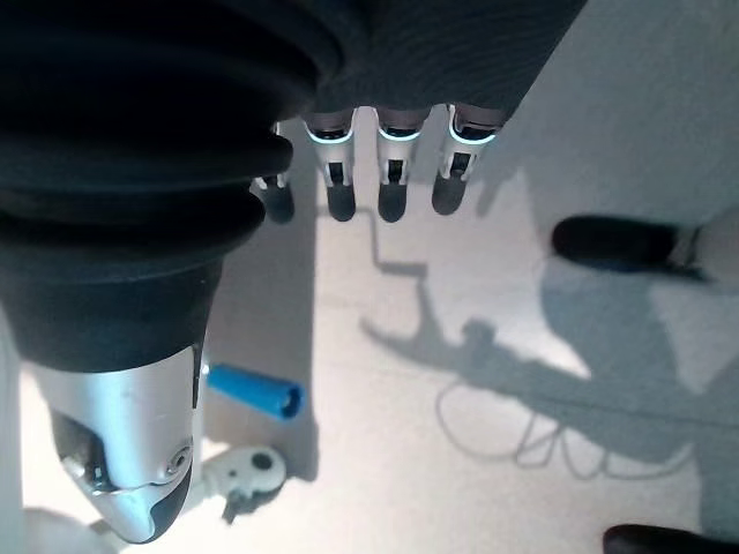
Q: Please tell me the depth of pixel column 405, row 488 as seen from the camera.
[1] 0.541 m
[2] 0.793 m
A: 1
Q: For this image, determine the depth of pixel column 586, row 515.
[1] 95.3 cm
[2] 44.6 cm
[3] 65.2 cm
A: 2
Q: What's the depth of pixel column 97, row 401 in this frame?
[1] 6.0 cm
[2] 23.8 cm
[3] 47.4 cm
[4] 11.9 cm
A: 1
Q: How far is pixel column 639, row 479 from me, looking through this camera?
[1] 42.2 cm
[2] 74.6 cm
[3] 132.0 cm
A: 1
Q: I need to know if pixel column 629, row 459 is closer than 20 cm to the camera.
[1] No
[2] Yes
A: 1
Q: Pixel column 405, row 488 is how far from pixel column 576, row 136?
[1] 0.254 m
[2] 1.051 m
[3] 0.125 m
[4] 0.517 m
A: 4
